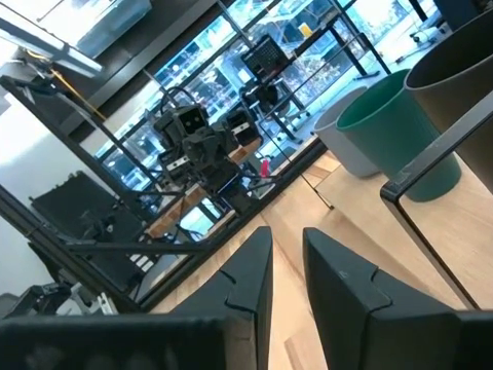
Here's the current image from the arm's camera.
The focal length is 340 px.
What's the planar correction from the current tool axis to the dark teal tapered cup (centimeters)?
8.6 cm right; 0.6 cm up
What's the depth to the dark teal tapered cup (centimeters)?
26.7 cm
